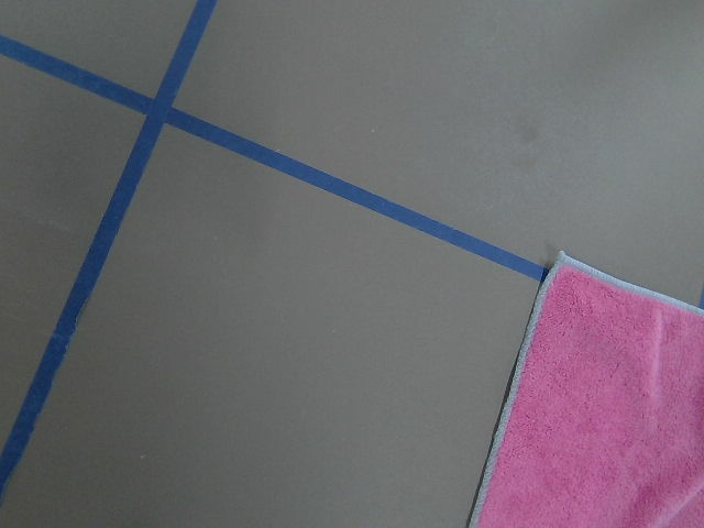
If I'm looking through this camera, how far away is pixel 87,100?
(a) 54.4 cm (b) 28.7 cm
(b)
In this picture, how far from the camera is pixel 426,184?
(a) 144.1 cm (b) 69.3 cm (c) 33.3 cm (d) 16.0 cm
(c)
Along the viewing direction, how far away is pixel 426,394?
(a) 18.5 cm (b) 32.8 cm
(b)
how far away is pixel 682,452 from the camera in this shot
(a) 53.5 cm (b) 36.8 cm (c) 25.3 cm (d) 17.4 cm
(b)
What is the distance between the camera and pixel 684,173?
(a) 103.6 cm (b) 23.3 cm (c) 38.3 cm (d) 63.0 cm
(c)
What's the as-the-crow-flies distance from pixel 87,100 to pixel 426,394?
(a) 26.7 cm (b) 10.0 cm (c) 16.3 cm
(a)
